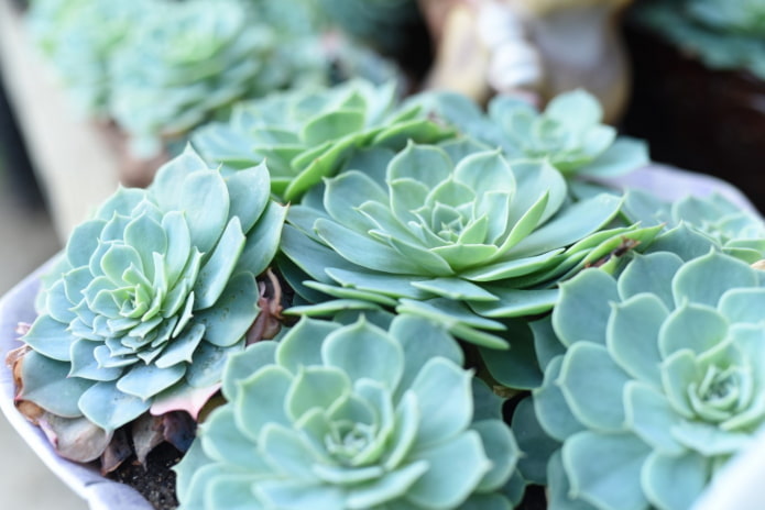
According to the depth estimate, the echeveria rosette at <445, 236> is 0.398 metres from the camera.
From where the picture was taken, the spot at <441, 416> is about 0.344 metres away.
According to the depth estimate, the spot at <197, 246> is 0.397 metres from the camera.
